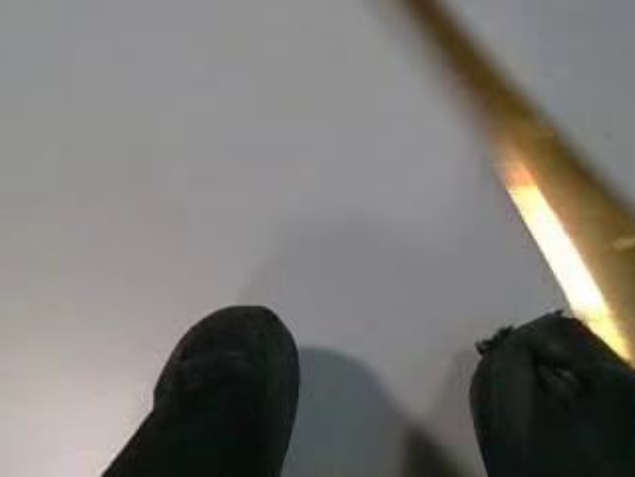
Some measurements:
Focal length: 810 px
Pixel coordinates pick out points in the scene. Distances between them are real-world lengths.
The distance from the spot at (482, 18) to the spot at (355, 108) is 25 mm.
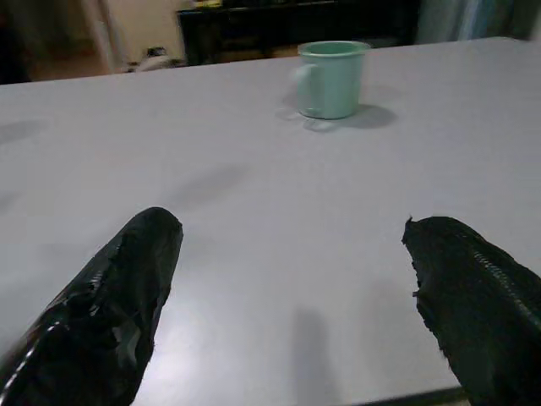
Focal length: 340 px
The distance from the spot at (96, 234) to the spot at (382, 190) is 227 mm.
